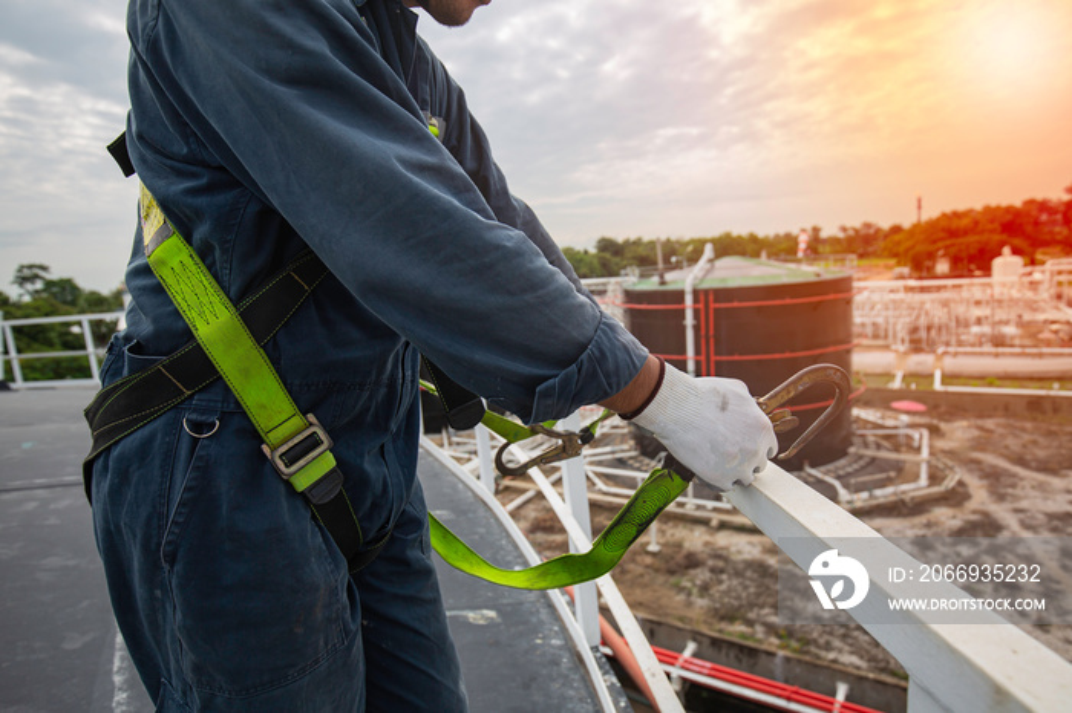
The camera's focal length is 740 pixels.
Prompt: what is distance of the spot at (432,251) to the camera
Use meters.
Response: 0.636 m

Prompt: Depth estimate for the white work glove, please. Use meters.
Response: 0.769 m

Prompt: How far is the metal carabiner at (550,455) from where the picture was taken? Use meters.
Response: 1.073 m

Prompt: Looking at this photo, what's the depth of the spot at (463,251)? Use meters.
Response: 0.639 m

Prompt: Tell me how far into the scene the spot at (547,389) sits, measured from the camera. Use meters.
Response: 0.656 m

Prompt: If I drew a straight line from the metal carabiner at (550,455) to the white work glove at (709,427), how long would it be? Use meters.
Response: 0.350 m

